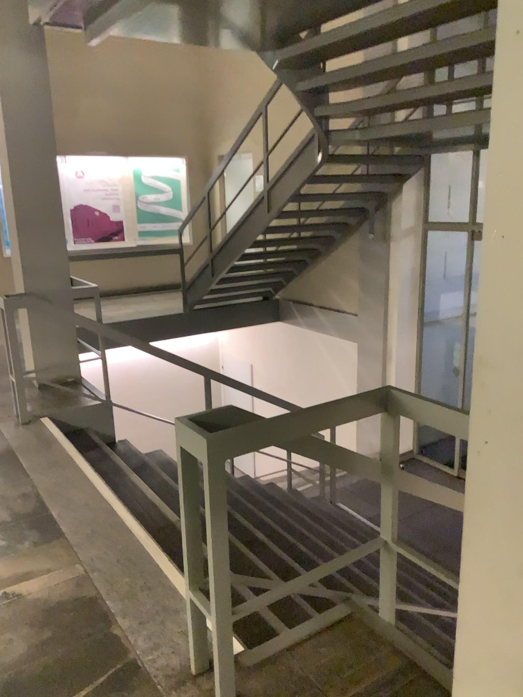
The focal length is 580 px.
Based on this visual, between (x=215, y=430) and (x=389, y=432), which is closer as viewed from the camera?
(x=215, y=430)

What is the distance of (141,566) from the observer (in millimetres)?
2477

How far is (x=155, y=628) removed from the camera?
6.91 feet

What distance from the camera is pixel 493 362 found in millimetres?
1096

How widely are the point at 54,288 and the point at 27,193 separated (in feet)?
2.52

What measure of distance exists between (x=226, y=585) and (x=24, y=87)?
4.24m

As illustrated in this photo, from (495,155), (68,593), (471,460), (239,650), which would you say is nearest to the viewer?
(495,155)

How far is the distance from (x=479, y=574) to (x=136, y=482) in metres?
2.69

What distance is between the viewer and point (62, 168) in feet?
15.3

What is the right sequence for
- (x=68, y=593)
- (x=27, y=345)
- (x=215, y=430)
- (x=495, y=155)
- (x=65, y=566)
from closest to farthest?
(x=495, y=155), (x=215, y=430), (x=68, y=593), (x=65, y=566), (x=27, y=345)

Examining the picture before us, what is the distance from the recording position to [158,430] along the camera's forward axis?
15.1ft

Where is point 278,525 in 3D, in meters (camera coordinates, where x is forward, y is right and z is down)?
(3.91, 0.12, 1.25)

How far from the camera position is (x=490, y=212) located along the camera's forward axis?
1.07 metres

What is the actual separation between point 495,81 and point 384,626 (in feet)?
5.81

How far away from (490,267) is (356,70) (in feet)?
11.2

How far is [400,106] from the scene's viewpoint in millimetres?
4117

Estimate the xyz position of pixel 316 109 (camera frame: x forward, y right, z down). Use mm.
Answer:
(4703, 453, -1891)

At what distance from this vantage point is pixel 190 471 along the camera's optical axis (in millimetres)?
1748

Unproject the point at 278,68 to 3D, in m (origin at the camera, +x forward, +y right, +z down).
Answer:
(4.52, 0.14, -2.14)

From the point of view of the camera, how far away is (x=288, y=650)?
2.01 meters

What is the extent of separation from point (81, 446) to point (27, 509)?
3.05 feet

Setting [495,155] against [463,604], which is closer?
[495,155]

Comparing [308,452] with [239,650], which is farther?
[239,650]
